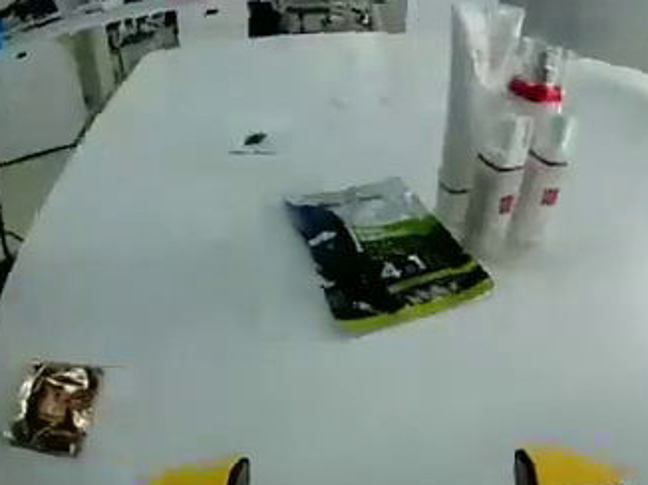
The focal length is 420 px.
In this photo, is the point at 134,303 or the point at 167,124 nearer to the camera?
the point at 134,303

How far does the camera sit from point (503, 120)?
0.249 metres

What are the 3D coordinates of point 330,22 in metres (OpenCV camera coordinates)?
(0.015, -2.131, 3.690)

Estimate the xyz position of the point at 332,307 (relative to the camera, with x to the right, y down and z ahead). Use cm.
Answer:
(0.6, 4.1, 26.7)

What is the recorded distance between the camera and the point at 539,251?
31.7 centimetres

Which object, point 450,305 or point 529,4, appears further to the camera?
point 529,4

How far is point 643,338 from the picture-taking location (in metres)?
0.237

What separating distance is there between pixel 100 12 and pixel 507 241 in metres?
3.184

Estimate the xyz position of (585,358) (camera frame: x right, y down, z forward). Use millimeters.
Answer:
(169, 75, 229)

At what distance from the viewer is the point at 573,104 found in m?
0.674

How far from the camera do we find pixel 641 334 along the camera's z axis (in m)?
0.240

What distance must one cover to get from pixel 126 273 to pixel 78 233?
8.9 cm

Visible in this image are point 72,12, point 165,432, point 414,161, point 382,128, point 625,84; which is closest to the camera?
point 165,432

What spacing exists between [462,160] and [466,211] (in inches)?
1.56

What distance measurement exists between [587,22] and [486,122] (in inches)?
120.10

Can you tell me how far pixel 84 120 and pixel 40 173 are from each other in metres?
0.587

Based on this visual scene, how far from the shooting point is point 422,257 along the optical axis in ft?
1.002

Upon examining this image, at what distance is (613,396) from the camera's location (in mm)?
204

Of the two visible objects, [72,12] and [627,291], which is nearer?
[627,291]

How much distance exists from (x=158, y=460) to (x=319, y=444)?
0.087m

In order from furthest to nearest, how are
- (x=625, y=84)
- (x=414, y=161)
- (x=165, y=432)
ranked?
(x=625, y=84)
(x=414, y=161)
(x=165, y=432)

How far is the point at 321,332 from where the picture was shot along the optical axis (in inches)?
10.04

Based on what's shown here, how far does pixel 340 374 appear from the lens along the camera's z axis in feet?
0.757
